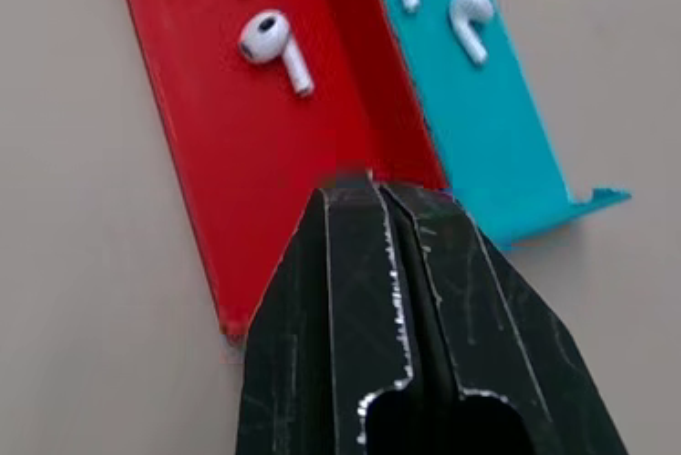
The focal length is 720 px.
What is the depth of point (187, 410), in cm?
20.0
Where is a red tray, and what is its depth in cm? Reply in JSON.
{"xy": [252, 148], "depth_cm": 23.2}
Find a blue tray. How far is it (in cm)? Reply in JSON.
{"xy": [484, 121], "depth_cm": 27.2}
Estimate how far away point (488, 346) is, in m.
0.063
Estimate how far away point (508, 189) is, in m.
0.266
